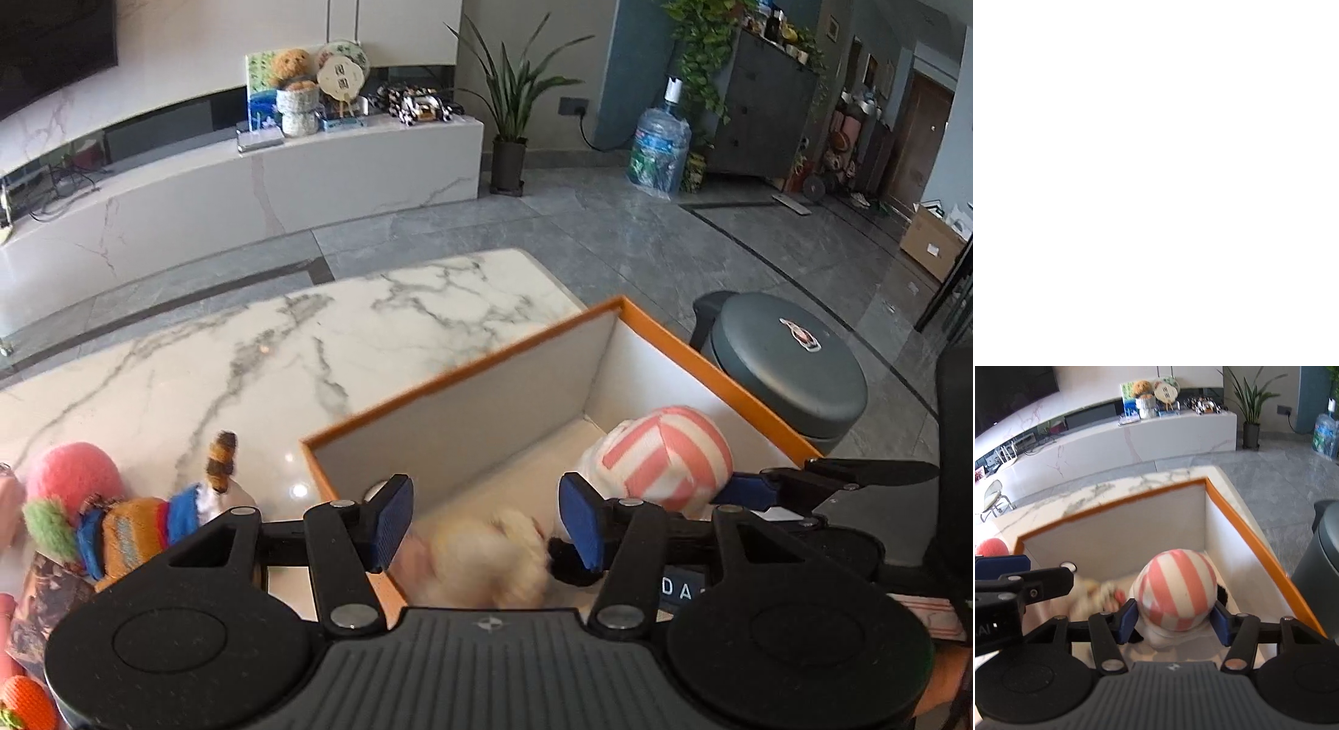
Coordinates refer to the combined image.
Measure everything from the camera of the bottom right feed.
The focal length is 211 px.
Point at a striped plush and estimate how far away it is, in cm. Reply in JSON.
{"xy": [1176, 590], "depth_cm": 10.7}
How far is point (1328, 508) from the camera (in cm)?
35.2
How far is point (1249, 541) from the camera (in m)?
0.158
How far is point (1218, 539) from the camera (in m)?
0.226
